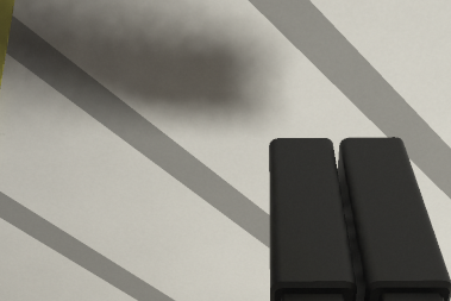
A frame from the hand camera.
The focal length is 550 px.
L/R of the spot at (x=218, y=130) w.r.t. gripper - left
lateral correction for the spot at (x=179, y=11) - left
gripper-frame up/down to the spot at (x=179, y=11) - up: 0.020m
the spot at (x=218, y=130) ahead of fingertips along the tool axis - 0.023m
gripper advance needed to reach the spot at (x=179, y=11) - 0.022m
